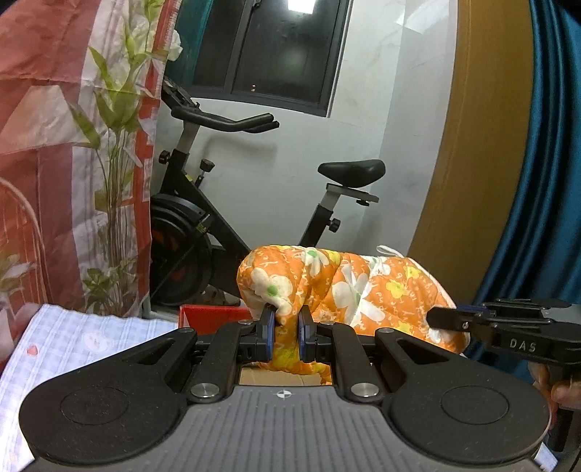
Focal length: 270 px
Checking: how far is pixel column 220, row 356 from my camera right now? Report lengths in centimeters. Leave out the unit. Answer: 7.7
Tell me the distance from the camera to pixel column 333, row 14. Report lengths in centimeters. Leave out the unit. Answer: 101.5
Is pixel column 222, row 53 nearer the camera than pixel column 219, row 120 is? Answer: no
From where this photo was taken, how far away is pixel column 478, row 161? Report lengths in centimeters. Leave out the unit. Answer: 59.5
